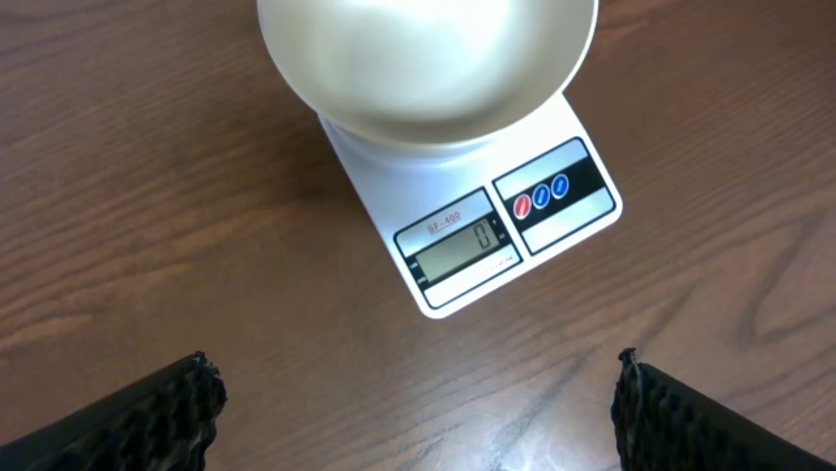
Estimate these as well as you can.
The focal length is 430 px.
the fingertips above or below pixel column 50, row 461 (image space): above
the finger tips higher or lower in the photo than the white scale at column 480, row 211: lower
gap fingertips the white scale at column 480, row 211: 7 in
